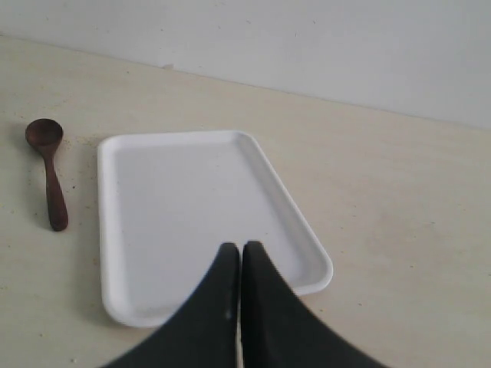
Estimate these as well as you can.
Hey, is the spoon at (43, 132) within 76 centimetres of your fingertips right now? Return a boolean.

True

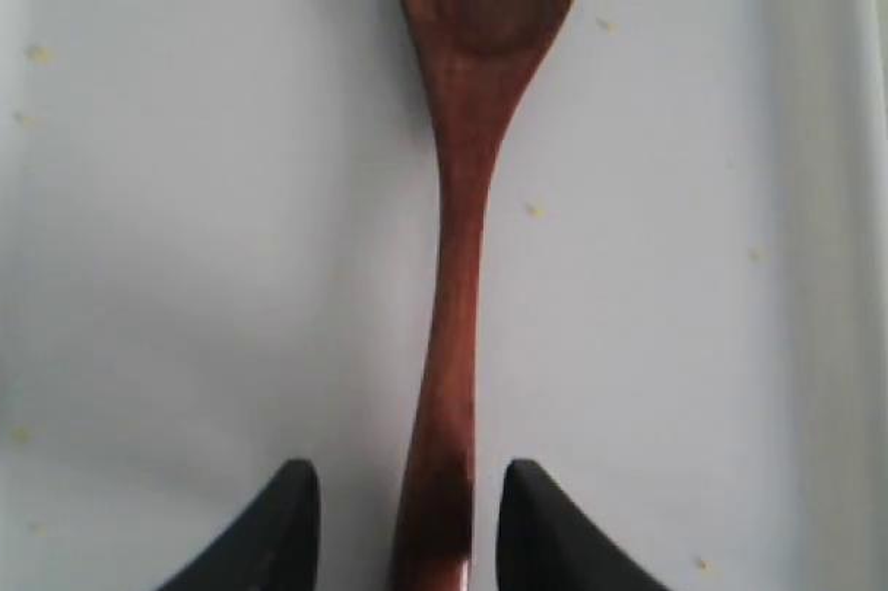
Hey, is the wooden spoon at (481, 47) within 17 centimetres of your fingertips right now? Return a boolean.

True

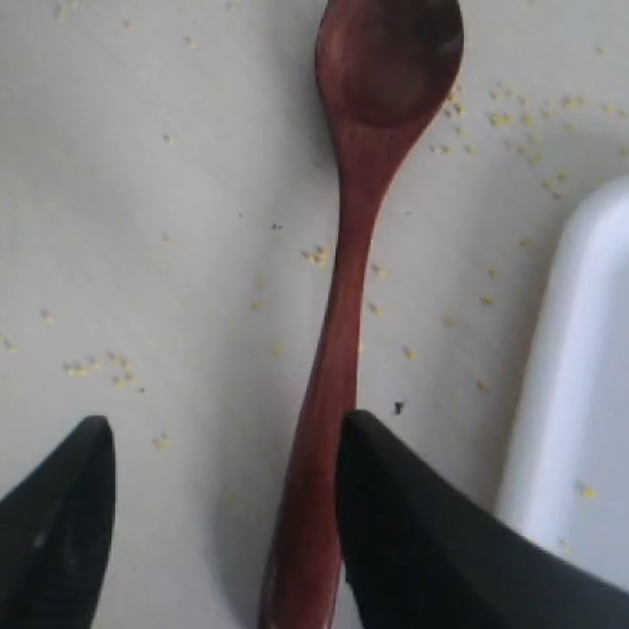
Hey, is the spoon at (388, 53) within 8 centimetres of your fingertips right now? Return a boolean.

False

